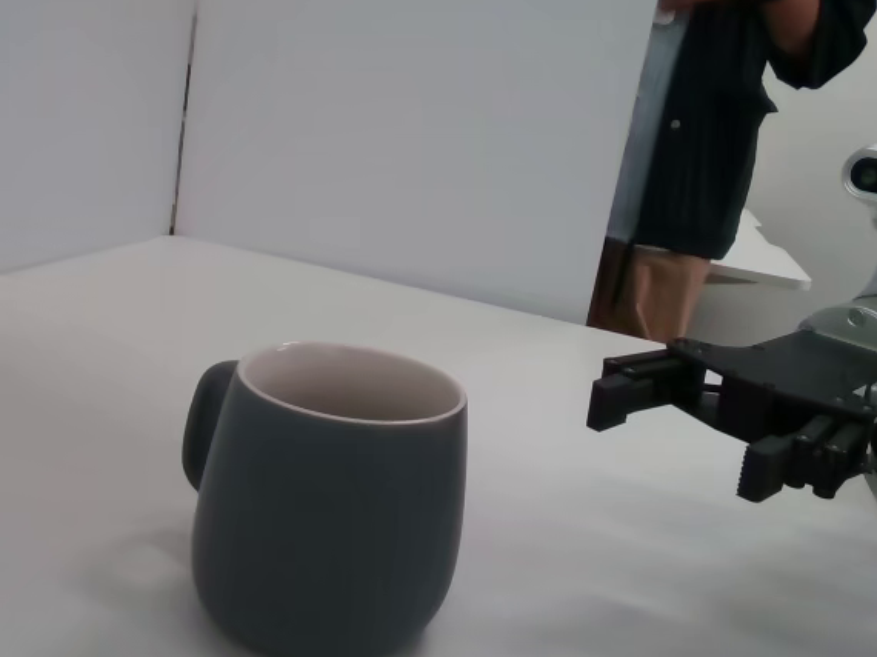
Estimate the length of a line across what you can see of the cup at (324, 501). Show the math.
Physical size ≈ 9.0 cm
Endpoints: (199, 501), (462, 501)
Apparent size = 462 - 199 = 263 px
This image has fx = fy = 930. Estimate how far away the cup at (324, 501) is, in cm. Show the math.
Depth = focal length * physical size / apparent size = 930 * 9.0 / 263 = 31.8 cm
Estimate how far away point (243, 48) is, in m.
0.827
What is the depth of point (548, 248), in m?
0.818
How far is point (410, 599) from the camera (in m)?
0.316
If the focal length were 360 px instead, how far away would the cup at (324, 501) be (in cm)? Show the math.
Depth = focal length * physical size / apparent size = 360 * 9.0 / 263 = 12.3 cm
